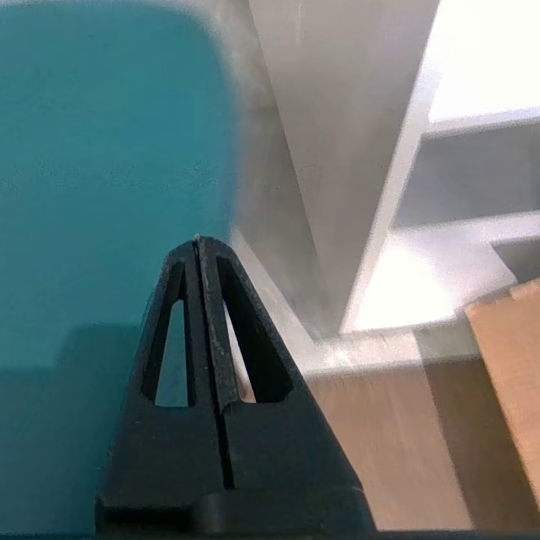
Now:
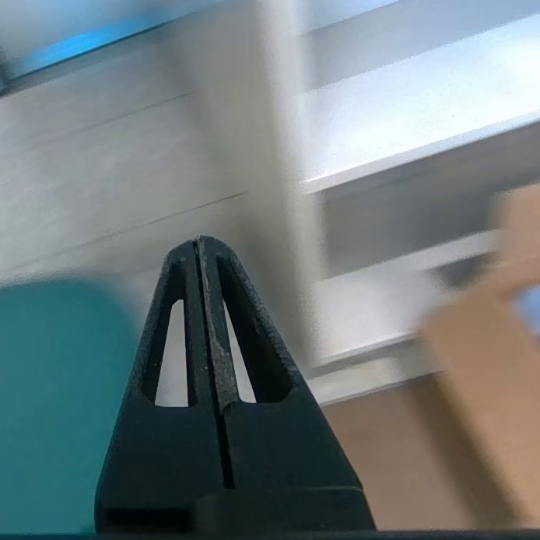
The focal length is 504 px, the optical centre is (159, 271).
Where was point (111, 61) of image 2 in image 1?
out of view
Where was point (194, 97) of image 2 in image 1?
out of view
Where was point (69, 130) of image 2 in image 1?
out of view
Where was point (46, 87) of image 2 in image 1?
out of view
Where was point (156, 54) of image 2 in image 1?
out of view
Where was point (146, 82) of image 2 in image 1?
out of view
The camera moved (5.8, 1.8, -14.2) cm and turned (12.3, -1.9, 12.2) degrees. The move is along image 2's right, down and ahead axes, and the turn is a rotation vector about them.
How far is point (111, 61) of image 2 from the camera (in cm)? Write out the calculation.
Match in image 1: out of view, so can't triangulate
Estimated depth ≈ 202.4 cm
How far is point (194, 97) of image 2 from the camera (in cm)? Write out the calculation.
Match in image 1: out of view, so can't triangulate
Estimated depth ≈ 164.4 cm
